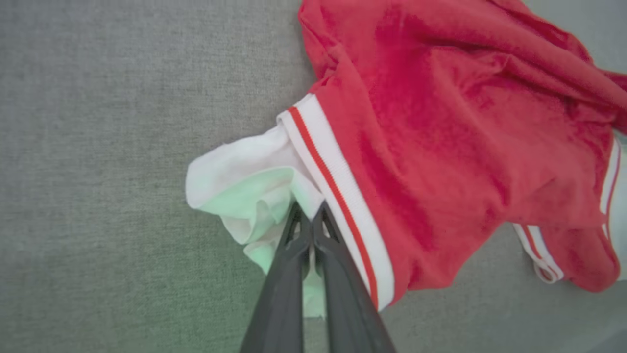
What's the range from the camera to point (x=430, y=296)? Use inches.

Roughly 6 in

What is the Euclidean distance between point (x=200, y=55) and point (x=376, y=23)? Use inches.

Roughly 4 in

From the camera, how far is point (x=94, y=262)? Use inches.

Roughly 4 in

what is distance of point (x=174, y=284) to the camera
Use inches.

Roughly 4 in

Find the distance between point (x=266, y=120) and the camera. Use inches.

Roughly 5 in

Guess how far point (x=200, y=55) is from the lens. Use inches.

Roughly 5 in

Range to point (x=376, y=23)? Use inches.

Roughly 5 in

